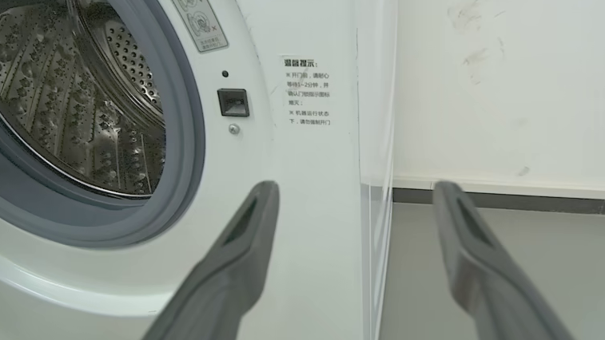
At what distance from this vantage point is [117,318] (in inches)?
18.73

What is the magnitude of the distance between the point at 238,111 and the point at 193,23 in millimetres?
69

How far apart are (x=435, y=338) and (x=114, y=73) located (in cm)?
72.9

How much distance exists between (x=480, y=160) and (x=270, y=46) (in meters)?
0.767

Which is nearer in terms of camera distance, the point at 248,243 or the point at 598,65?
the point at 248,243

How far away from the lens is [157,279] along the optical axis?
45.4 cm

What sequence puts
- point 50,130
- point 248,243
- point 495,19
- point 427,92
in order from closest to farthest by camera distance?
point 248,243
point 50,130
point 495,19
point 427,92

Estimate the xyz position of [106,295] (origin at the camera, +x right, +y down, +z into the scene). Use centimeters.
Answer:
(-22.7, 14.6, 48.5)

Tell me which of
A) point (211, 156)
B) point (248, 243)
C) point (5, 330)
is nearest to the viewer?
point (248, 243)

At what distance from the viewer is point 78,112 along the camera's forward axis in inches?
28.38

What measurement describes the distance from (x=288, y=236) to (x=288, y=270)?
4.2 cm

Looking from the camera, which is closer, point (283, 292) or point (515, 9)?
point (283, 292)

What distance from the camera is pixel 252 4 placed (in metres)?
0.254

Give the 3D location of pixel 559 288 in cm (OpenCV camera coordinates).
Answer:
(49.0, 22.8, 70.1)

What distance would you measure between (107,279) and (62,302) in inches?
2.60

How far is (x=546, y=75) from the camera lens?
76.0 cm

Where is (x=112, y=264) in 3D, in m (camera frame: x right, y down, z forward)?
(-0.209, 0.105, 0.462)

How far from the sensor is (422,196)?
0.976m

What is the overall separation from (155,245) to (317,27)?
0.961ft

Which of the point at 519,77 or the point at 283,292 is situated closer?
the point at 283,292

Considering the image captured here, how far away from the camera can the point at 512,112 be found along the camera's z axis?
2.673ft

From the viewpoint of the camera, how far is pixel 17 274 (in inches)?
19.79

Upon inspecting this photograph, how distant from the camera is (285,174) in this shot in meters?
0.312
